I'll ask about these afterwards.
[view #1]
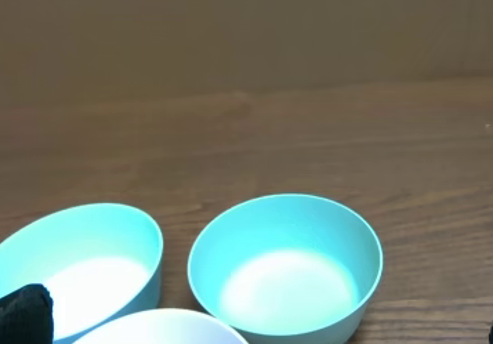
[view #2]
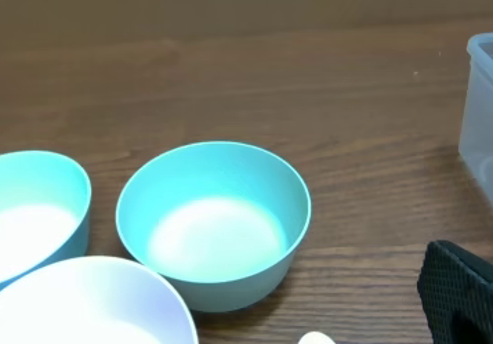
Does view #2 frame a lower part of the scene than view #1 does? Yes
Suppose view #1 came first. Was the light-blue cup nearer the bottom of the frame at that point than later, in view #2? Yes
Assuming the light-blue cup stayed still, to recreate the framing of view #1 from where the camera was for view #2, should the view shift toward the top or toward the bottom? Toward the top
